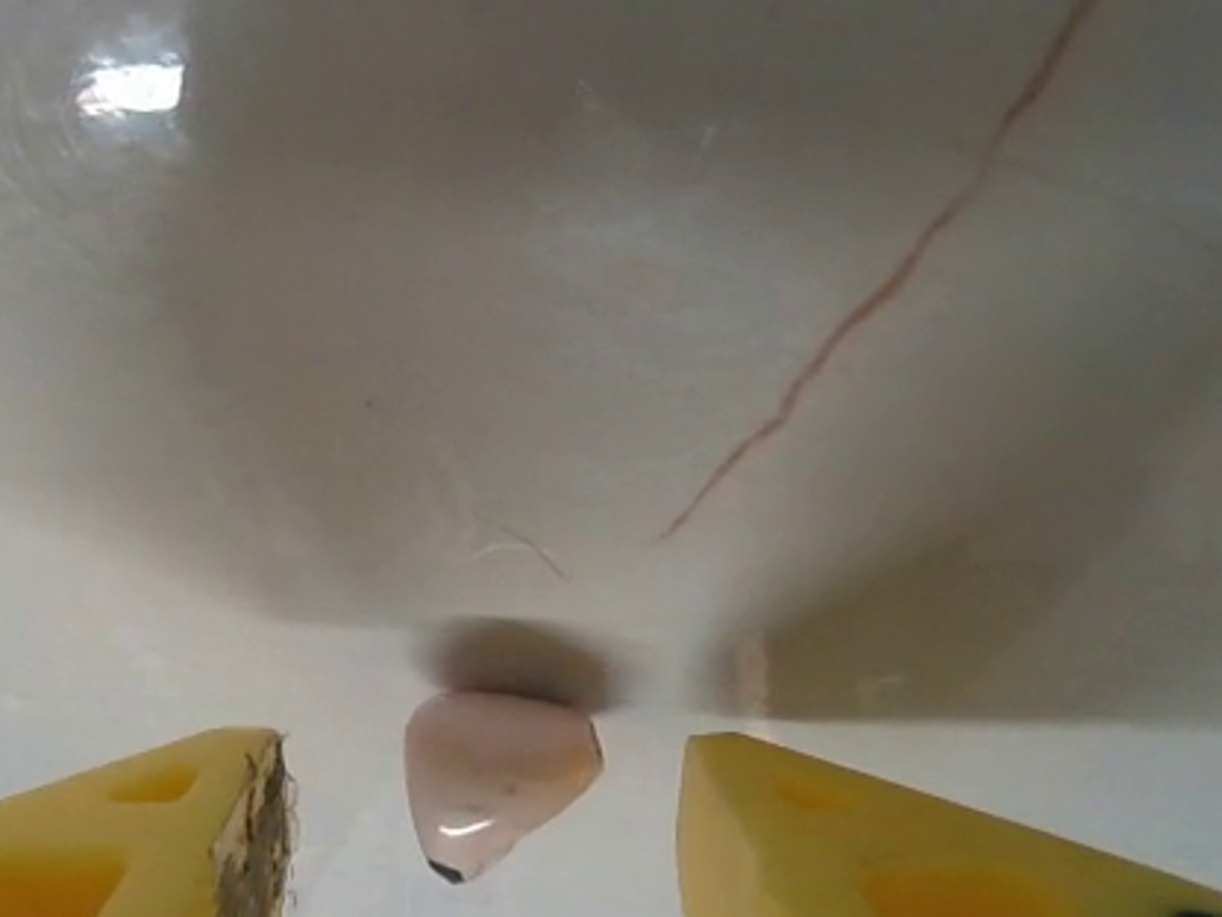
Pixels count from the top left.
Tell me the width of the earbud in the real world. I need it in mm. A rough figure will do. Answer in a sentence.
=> A grasp on the earbud requires a jaw opening of about 15 mm.
